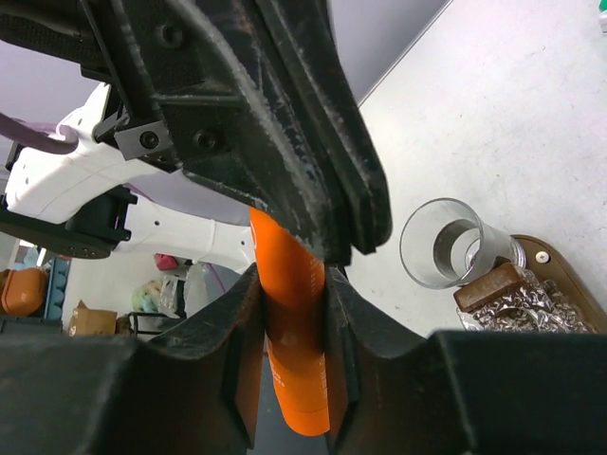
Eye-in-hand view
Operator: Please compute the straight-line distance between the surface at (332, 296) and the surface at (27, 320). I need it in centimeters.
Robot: Approx. 264 centimeters.
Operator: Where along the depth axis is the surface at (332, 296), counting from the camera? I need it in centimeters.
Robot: Approx. 11 centimeters.
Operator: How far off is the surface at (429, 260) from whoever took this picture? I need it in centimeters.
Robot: Approx. 37 centimeters.
